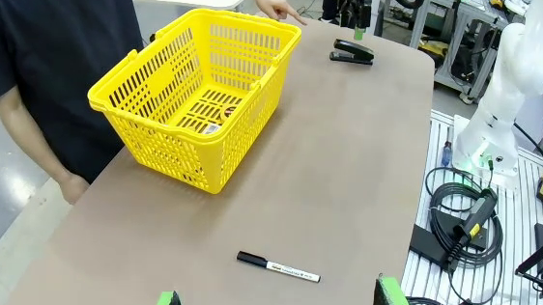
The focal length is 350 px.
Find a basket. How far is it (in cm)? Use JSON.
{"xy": [189, 100], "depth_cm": 77.4}
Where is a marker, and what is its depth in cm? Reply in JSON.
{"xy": [245, 257], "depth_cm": 55.6}
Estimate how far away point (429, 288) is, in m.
0.668
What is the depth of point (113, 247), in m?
0.570
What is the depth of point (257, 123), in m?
0.650
